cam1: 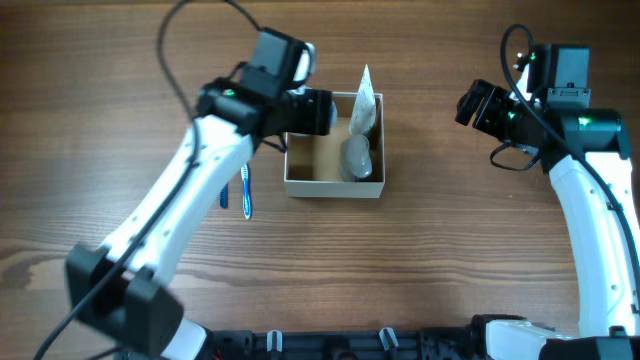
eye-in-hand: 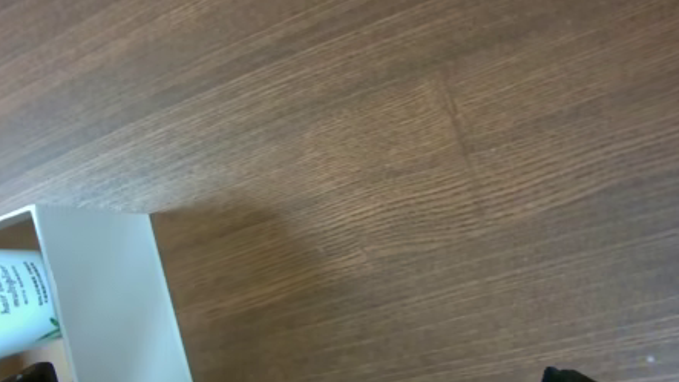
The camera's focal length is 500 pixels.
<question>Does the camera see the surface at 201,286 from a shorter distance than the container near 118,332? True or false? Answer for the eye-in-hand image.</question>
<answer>False.</answer>
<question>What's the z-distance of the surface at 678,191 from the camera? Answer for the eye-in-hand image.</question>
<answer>Roughly 0.280 m.</answer>
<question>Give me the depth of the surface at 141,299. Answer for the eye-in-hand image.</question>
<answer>Roughly 0.307 m.</answer>
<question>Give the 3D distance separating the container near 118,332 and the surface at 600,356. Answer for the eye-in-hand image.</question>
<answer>Roughly 0.271 m.</answer>
